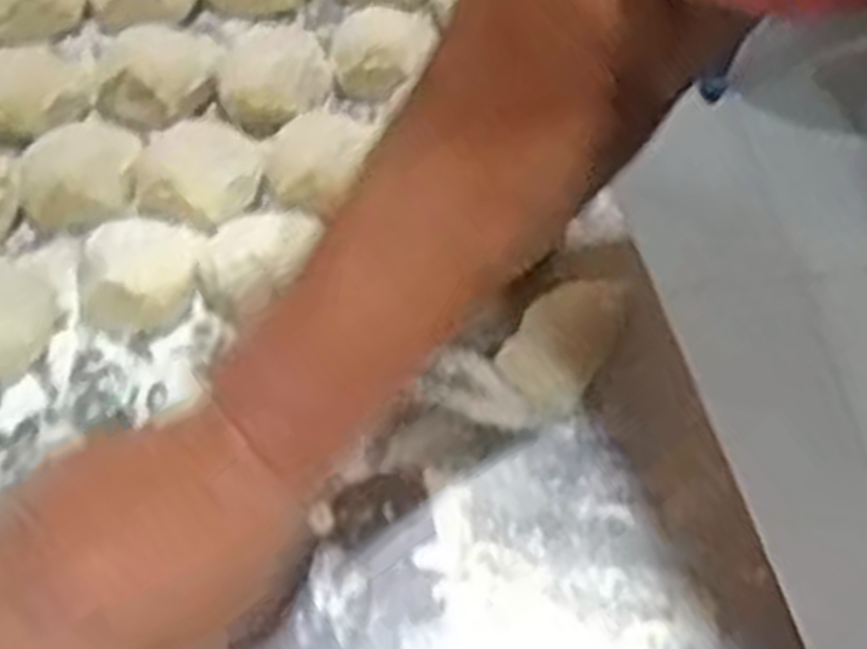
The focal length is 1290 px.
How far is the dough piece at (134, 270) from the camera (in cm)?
54.5
